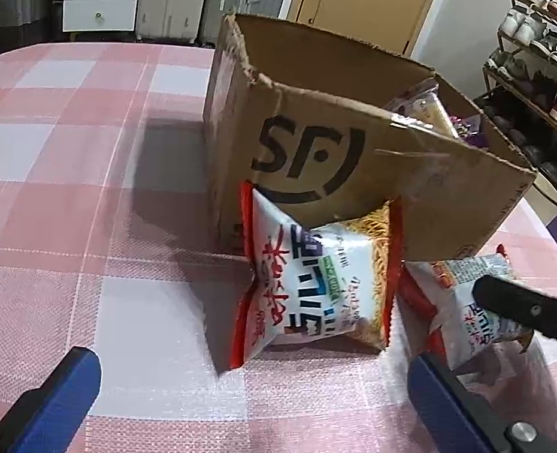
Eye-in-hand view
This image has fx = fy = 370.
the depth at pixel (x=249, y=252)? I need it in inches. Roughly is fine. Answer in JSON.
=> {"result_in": 8}
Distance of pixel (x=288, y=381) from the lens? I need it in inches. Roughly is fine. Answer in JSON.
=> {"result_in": 8}
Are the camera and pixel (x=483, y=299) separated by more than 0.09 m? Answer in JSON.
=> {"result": true}
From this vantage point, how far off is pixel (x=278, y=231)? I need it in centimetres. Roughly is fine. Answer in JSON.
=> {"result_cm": 19}
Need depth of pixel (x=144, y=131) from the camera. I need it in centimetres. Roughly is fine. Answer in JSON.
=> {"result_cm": 34}
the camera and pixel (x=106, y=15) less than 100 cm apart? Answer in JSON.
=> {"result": false}
